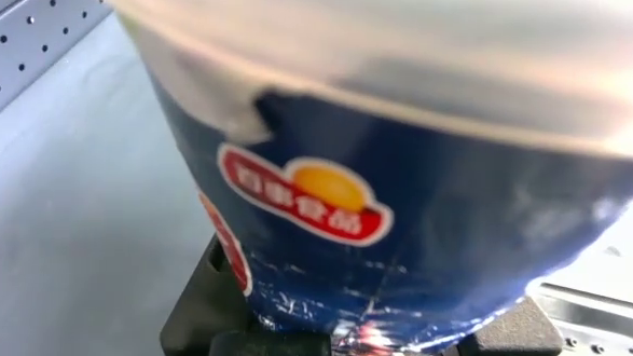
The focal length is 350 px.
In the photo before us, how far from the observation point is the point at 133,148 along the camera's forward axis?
244 millimetres

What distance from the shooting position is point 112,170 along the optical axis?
0.760 feet

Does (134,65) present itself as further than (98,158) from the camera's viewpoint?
Yes

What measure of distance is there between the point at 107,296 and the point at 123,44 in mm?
221

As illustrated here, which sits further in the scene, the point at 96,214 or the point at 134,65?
the point at 134,65

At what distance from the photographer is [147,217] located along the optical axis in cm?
21.8

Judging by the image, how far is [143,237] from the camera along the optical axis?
21.0 centimetres

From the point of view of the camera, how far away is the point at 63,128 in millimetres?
244

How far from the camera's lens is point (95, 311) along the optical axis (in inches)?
7.28

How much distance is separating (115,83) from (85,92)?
0.073ft

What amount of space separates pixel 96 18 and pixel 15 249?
0.216 metres

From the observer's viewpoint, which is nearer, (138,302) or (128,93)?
(138,302)

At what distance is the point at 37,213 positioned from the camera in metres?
0.209

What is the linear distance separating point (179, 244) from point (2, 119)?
0.522ft

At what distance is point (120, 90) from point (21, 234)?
12.5 centimetres

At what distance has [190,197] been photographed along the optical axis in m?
0.229

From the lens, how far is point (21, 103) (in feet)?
0.821

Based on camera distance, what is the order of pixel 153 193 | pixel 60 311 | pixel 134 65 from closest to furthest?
pixel 60 311 → pixel 153 193 → pixel 134 65

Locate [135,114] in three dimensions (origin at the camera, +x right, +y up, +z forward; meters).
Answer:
(-0.134, 0.047, 0.261)

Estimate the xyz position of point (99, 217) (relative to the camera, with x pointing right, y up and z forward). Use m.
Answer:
(-0.132, -0.024, 0.213)

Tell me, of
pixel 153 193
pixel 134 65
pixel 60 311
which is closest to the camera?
pixel 60 311

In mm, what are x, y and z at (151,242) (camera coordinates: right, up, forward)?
(-99, -39, 209)

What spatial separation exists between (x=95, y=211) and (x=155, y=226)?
38 millimetres
